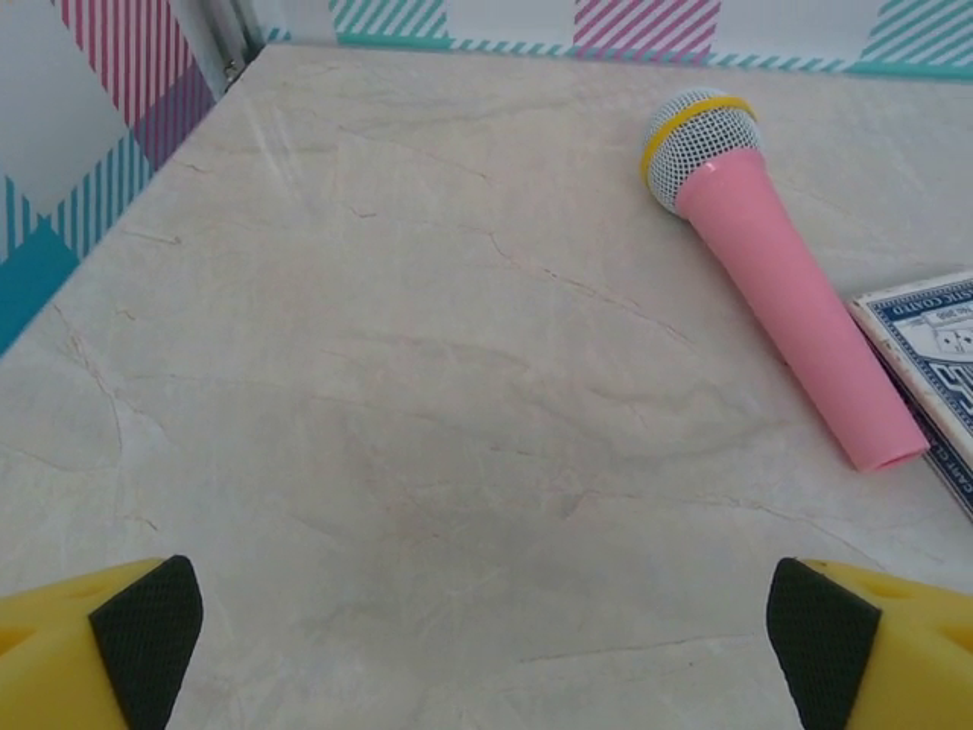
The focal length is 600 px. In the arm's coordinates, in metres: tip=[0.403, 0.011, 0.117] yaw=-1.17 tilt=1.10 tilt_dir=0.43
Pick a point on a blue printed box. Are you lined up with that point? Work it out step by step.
Blue printed box: pixel (928, 358)
Where the gripper would land if it went straight down: (500, 693)
Error right in the picture ≈ 0.152 m
Error up in the picture ≈ 0.097 m
Picture right, in the arm's axes = (cos(yaw), sin(yaw)) = (cos(-1.17), sin(-1.17)) = (0.390, -0.921)
Picture up, in the arm's axes = (-sin(yaw), cos(yaw)) = (0.921, 0.390)
Move = error right × picture right + error up × picture up = 0.152 × (0.390, -0.921) + 0.097 × (0.921, 0.390) = (0.149, -0.102) m
Goal = tip + move = (0.403, 0.011) + (0.149, -0.102) = (0.552, -0.091) m
Distance to move = √(0.149² + (-0.102)²) = 0.181 m
Lined up (within 0.02 m)? 0.181 ≥ 0.02, so no
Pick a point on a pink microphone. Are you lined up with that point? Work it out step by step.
Pink microphone: pixel (776, 259)
Where the gripper would land if it went straight down: (500, 693)
Error right in the picture ≈ 0.109 m
Error up in the picture ≈ 0.139 m
Picture right, in the arm's axes = (cos(yaw), sin(yaw)) = (cos(-1.17), sin(-1.17)) = (0.390, -0.921)
Picture up, in the arm's axes = (-sin(yaw), cos(yaw)) = (0.921, 0.390)
Move = error right × picture right + error up × picture up = 0.109 × (0.390, -0.921) + 0.139 × (0.921, 0.390) = (0.171, -0.046) m
Goal = tip + move = (0.403, 0.011) + (0.171, -0.046) = (0.574, -0.035) m
Distance to move = √(0.171² + (-0.046)²) = 0.177 m
Lined up (within 0.02 m)? 0.177 ≥ 0.02, so no
